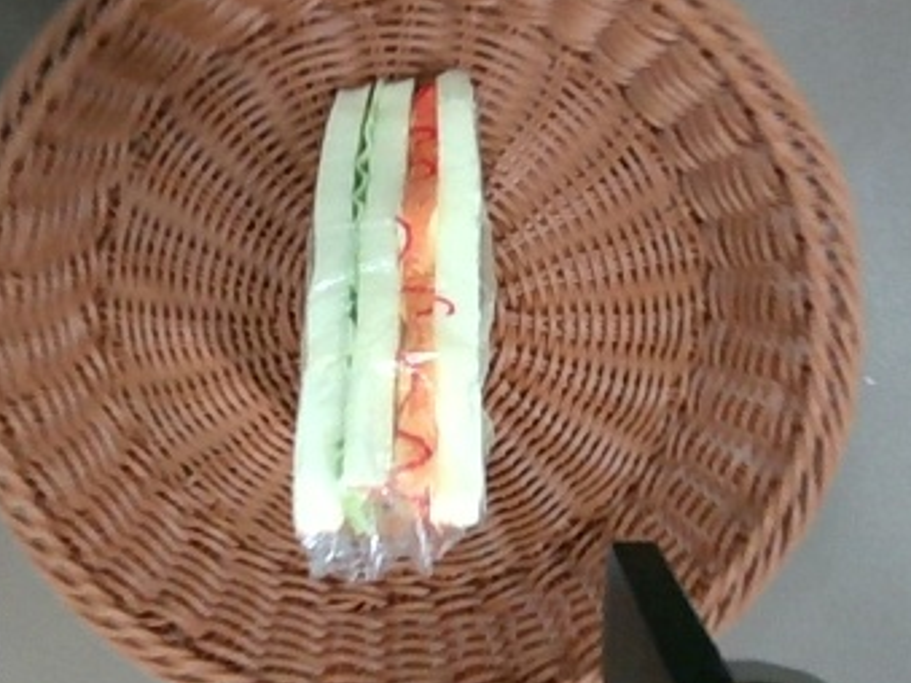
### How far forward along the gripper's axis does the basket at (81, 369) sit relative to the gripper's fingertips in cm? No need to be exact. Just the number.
21

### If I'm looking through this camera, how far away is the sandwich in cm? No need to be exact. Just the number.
28

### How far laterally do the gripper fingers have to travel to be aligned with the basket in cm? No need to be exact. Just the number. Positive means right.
-10

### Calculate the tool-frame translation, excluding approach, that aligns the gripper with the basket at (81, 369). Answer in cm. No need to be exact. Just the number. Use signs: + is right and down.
-10, 4

